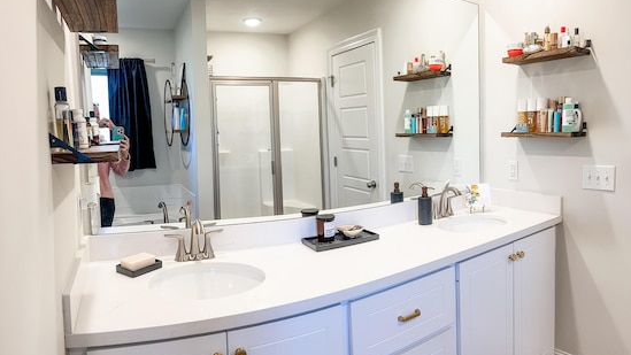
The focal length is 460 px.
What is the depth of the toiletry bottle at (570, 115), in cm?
227.0
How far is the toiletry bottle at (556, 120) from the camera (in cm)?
232.8
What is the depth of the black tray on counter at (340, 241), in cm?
198.8
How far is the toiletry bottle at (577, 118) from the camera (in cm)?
226.2
